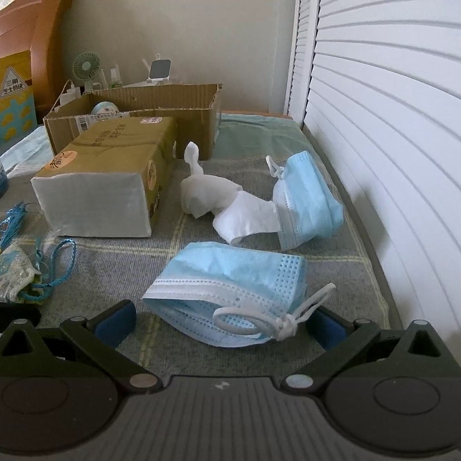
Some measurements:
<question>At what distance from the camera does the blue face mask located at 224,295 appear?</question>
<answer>11.8cm.</answer>
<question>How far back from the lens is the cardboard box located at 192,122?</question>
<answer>25.9cm.</answer>
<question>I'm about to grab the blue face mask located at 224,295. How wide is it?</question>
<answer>5.2cm.</answer>
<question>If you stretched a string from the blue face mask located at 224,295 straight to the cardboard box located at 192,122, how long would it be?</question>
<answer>21.1cm.</answer>
